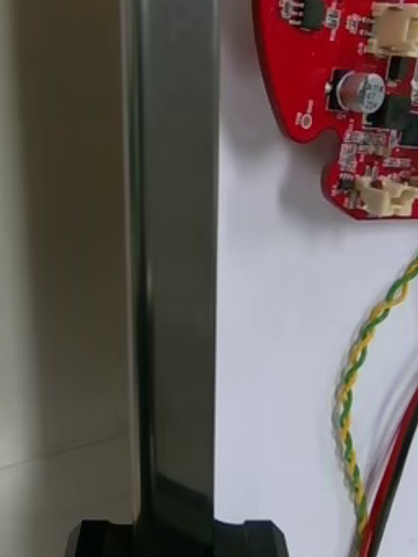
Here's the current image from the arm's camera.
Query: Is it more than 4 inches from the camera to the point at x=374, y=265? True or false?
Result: true
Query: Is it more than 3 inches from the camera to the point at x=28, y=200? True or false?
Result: true
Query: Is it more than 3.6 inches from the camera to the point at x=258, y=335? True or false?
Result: true
